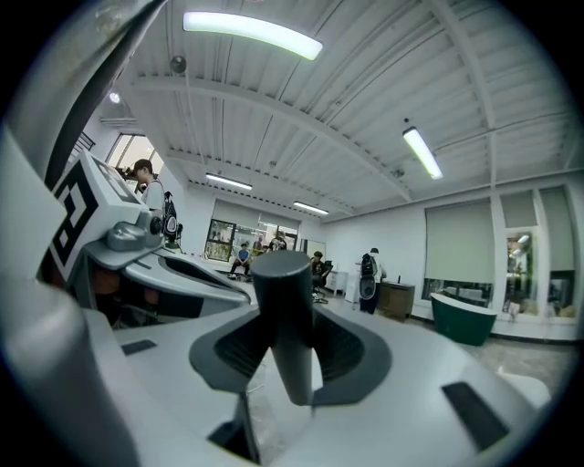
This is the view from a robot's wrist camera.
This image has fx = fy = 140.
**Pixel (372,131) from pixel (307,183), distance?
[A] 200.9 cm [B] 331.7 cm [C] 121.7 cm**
A

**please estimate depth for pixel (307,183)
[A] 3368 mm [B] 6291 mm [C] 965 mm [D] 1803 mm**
A

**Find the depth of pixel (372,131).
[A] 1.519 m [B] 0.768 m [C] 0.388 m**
A

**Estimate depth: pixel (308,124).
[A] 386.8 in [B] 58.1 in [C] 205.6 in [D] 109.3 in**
B

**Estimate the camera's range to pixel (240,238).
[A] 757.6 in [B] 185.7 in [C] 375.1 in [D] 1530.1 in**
B

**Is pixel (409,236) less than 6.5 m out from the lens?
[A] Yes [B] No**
A

